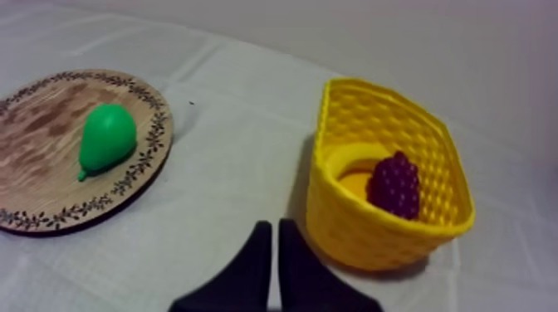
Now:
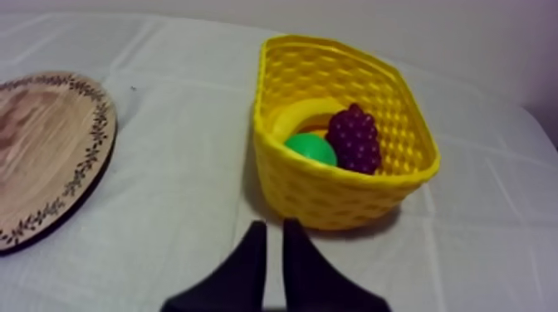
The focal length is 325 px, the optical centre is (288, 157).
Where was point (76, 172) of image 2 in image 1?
[128, 173]
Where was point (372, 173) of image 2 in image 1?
[409, 221]
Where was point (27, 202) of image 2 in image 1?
[73, 191]
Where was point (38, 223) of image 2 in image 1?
[82, 214]
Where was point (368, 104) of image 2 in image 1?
[413, 155]
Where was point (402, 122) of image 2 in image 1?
[443, 176]
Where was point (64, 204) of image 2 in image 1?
[111, 201]
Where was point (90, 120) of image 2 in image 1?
[146, 126]
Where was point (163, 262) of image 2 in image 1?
[200, 274]
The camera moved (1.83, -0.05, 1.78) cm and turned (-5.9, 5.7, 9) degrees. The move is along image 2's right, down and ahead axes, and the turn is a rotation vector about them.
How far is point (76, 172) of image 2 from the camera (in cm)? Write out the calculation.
Same point in image 1: (128, 173)
Lens distortion: too large to triangulate
Depth by eye: about 28.6 cm
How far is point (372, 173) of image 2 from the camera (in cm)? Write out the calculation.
Same point in image 1: (409, 221)
Lens distortion: too large to triangulate
Depth by eye: about 35.1 cm
